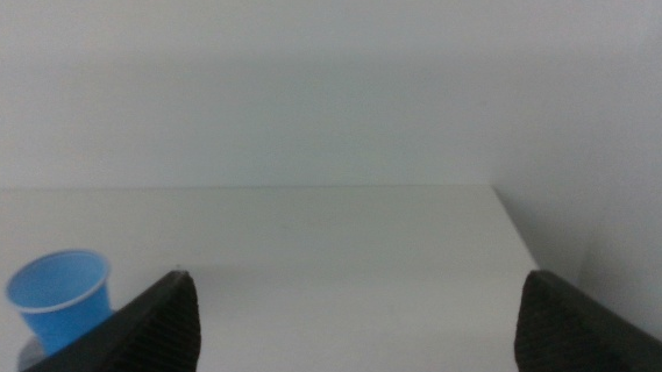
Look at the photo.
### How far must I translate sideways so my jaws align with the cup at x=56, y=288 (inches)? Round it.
My estimate is 8 inches left.

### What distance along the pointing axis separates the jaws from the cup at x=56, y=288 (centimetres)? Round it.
24 centimetres from the fingertips.

